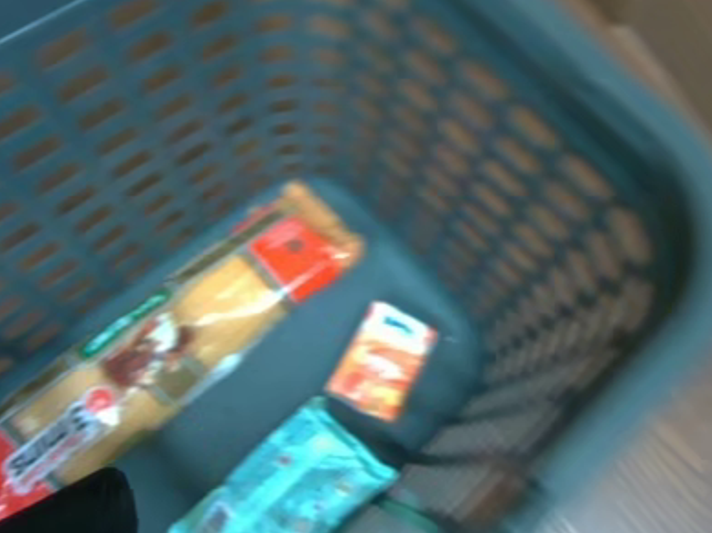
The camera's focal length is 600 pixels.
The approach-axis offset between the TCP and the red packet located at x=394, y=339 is 30 centimeters.
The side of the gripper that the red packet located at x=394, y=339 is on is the left.
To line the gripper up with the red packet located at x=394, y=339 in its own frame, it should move 3 centimeters left and 15 centimeters down.
